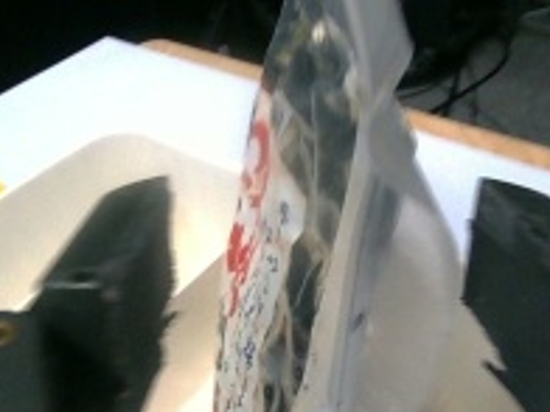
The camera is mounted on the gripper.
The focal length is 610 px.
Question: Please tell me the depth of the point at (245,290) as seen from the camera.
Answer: approx. 13.3 centimeters

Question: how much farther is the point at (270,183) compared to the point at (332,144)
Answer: approx. 2.1 centimeters

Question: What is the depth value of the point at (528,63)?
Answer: approx. 166.7 centimeters

